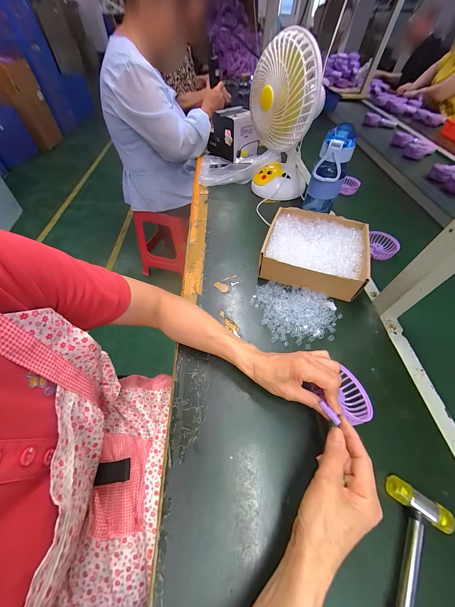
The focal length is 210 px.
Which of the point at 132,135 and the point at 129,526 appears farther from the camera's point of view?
the point at 132,135

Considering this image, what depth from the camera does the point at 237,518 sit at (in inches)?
10.34

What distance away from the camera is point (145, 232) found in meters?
1.18

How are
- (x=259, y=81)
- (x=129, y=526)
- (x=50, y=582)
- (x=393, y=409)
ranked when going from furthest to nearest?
(x=259, y=81), (x=393, y=409), (x=129, y=526), (x=50, y=582)

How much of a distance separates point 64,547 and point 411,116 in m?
2.20

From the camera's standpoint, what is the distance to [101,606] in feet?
0.83

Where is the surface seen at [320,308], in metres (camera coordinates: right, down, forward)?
(0.182, 0.011, 0.422)

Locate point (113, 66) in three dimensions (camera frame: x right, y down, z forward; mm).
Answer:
(-372, -774, 697)

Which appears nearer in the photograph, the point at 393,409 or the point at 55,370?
the point at 55,370

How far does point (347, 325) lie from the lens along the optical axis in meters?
0.42

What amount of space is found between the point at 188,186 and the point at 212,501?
1.06 meters

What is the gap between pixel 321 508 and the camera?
20.7cm

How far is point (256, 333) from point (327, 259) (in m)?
0.21

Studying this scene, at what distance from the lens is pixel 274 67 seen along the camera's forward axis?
478 mm

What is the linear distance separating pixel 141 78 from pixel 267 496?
110.4 cm

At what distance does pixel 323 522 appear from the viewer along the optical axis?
0.661 feet

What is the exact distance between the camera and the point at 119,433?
1.150 ft

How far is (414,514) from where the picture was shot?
252 mm

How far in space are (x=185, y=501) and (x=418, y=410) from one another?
0.36 metres

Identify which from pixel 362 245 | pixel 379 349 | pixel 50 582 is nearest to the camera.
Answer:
pixel 50 582

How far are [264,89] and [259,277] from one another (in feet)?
1.46

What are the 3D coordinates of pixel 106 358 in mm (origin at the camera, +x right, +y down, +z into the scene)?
(-162, 74, 287)

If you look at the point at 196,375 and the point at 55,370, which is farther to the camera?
the point at 196,375
